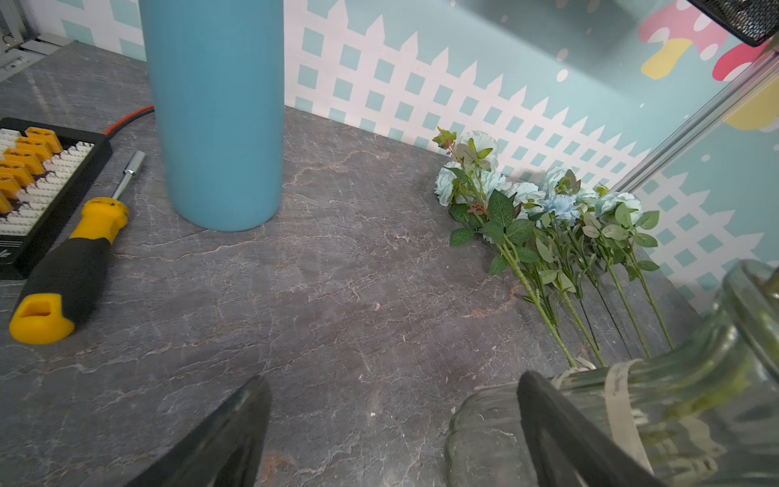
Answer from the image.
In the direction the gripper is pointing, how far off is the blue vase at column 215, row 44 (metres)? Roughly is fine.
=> I'd say 0.13 metres.
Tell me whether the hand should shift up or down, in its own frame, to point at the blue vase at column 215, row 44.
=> It's up in the gripper's frame.
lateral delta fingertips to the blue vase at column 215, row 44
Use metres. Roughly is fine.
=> Estimate: 0.11 metres left.
